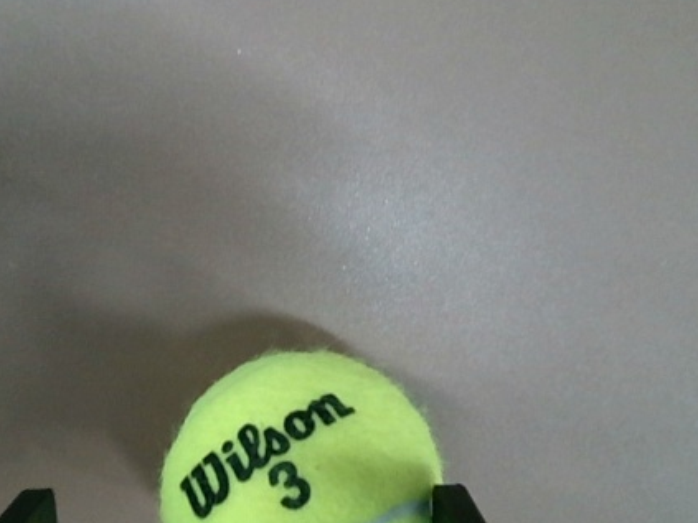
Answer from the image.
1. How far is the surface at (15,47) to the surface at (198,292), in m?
0.081 metres
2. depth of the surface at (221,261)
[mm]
177 millimetres
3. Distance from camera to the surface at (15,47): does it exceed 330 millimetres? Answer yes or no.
No
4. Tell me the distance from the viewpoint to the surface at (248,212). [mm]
176 millimetres
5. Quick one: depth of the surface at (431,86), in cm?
18.2 centimetres
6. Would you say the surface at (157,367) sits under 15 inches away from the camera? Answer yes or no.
Yes
